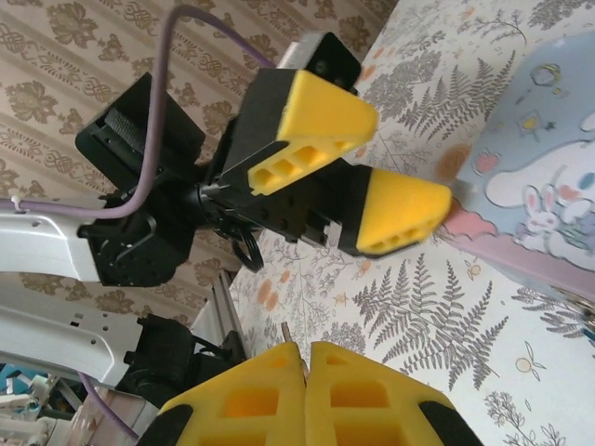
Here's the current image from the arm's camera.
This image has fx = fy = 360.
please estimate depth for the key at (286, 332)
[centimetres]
42.7
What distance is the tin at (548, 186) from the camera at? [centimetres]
16.5
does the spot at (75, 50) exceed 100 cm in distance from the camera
No
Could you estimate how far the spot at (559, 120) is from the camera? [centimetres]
17.6
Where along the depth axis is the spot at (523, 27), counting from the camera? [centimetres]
34.1
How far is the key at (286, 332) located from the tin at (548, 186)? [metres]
0.327
